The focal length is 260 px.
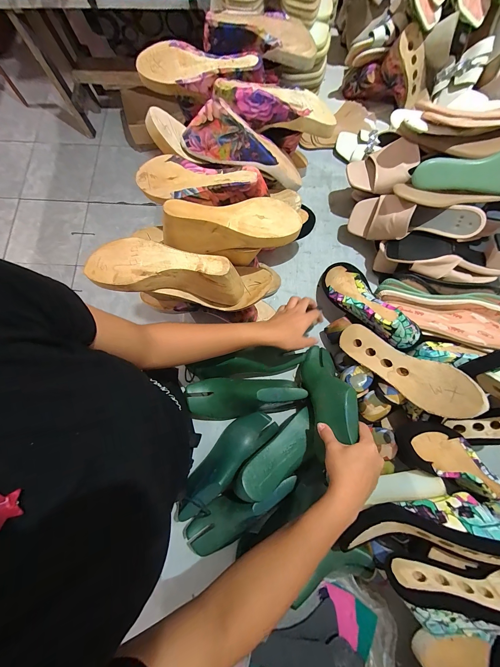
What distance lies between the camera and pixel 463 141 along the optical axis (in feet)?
1.621

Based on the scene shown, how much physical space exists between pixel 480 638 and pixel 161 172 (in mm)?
843

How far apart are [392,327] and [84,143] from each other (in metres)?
2.216

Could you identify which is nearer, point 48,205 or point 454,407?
point 454,407

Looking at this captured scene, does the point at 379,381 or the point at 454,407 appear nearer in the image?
the point at 454,407

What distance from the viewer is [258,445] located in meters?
0.475

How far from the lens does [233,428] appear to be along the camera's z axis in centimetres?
50.8

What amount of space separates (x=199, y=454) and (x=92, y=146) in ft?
6.860

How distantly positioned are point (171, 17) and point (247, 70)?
57.55 inches

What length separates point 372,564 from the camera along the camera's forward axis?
16.33 inches

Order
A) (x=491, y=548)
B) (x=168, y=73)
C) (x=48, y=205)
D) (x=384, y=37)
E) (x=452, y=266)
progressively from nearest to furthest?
(x=491, y=548), (x=168, y=73), (x=452, y=266), (x=384, y=37), (x=48, y=205)

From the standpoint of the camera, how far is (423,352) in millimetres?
470

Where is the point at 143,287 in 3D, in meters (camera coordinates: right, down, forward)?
(-0.160, -0.070, 0.384)

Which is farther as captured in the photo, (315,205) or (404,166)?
(315,205)

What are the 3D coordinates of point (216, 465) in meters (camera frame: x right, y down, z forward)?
(-0.060, 0.236, 0.457)

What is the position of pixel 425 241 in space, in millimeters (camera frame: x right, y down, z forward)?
(364, -191, 531)

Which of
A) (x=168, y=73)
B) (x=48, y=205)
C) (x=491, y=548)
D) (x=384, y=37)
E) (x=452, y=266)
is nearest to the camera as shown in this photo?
(x=491, y=548)

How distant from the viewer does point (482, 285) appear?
52.6cm

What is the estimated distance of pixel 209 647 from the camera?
0.246 meters

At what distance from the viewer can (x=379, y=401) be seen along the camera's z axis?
491 mm

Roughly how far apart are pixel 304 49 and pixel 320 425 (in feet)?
2.231

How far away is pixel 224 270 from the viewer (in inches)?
14.89

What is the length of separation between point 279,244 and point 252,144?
180 mm
